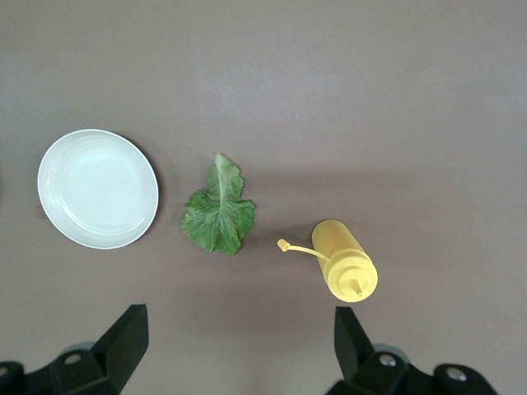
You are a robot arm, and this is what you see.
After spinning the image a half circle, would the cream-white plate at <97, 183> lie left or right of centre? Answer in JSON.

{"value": "right"}

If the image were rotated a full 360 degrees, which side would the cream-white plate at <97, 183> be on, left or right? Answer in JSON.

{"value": "left"}

